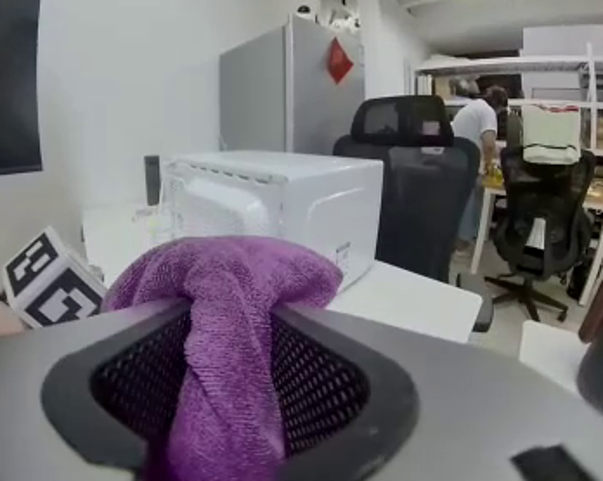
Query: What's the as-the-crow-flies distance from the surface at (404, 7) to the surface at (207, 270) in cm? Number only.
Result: 408.9
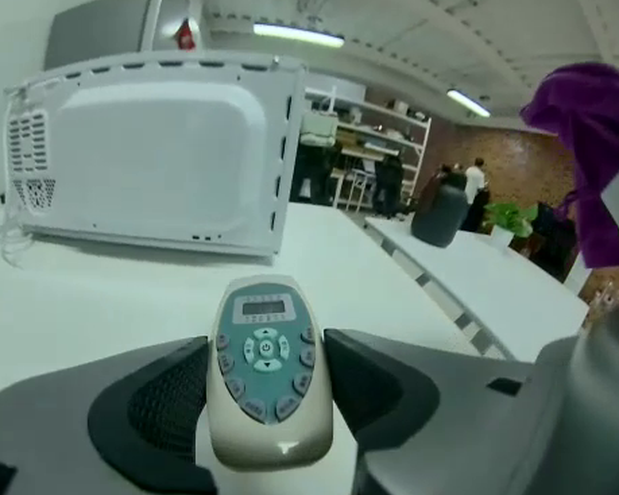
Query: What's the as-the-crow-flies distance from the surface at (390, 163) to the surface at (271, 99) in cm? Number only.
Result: 269.1
